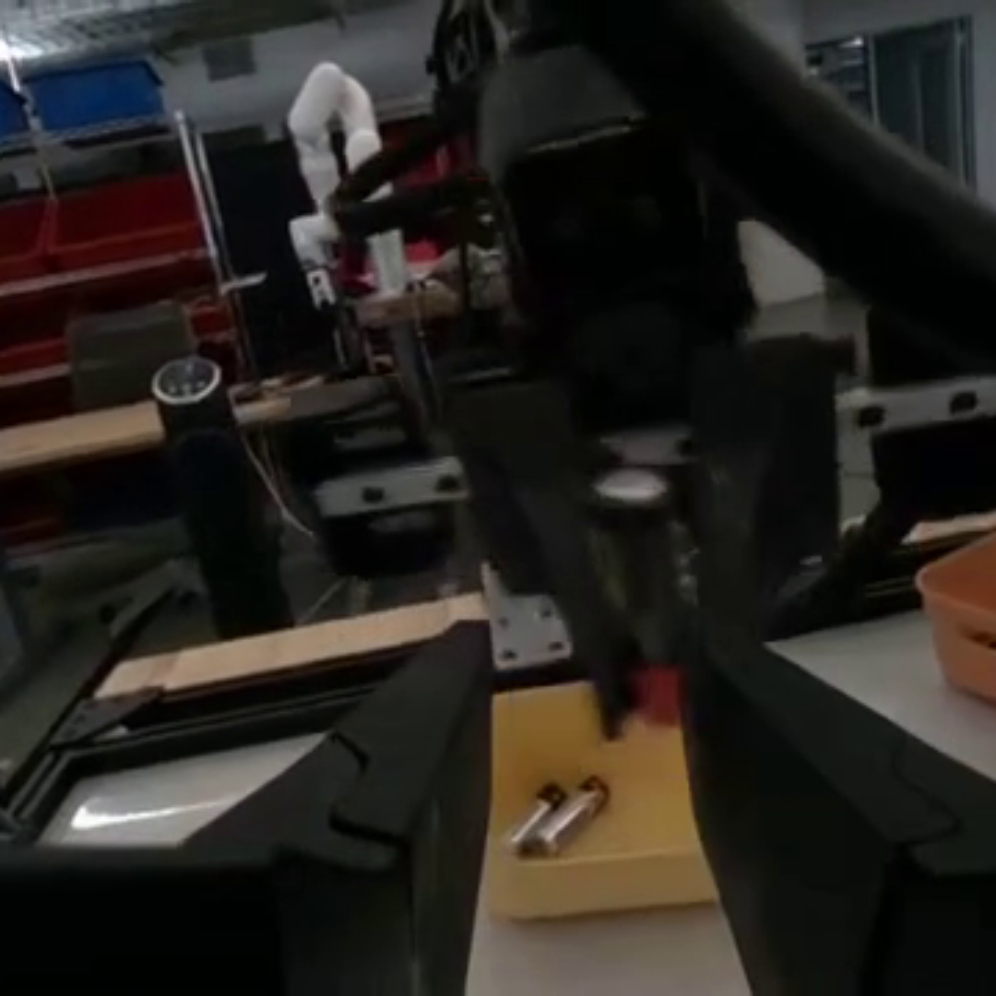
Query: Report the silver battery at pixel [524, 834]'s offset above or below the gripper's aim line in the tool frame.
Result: down by 23.2 centimeters
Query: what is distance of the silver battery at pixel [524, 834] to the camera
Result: 41.9 centimeters
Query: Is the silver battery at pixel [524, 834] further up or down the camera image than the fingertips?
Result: down
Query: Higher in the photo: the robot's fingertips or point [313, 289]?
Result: point [313, 289]
